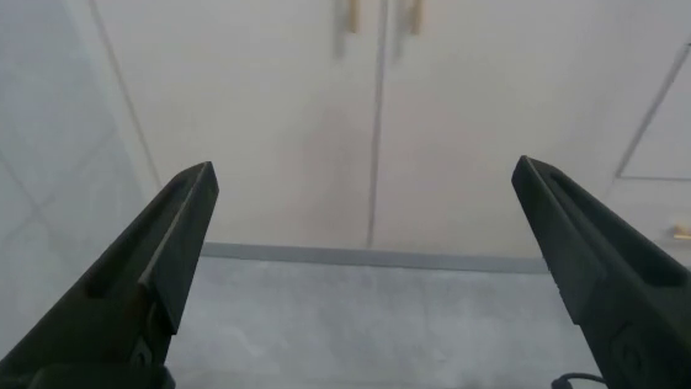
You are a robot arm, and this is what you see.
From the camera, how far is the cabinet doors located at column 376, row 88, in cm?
It's roughly 58.3 cm from the lens.
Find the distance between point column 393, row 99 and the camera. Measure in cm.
It's roughly 59.3 cm from the lens.
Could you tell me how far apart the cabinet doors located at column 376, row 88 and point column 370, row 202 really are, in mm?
My estimate is 222 mm.
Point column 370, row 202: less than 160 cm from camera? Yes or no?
Yes.
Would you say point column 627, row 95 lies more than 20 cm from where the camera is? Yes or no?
Yes.
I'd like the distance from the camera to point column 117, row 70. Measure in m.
I'd say 0.586 m.
